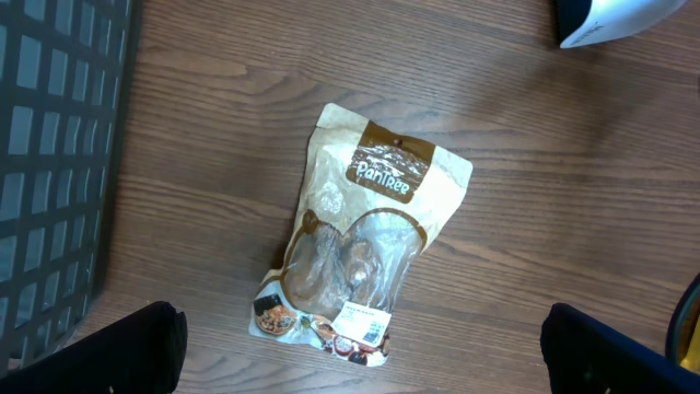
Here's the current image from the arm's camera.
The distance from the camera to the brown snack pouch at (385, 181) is 0.333 m.
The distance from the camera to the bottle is 0.296 m.
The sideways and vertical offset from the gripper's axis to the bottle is 0.207 m to the right and 0.076 m up.
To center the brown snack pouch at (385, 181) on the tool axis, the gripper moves 0.032 m to the right and 0.060 m down.
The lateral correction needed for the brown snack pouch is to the right.
